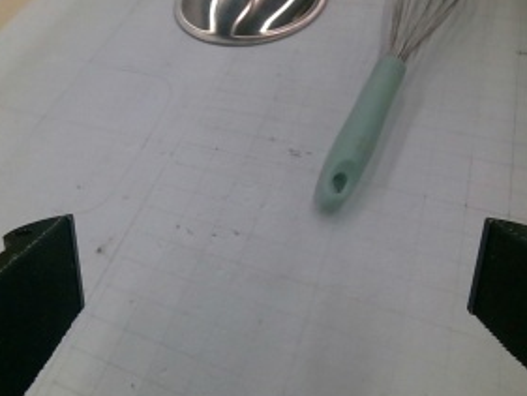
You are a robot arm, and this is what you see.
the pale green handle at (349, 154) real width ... 23 millimetres
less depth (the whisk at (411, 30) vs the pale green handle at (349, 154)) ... The pale green handle
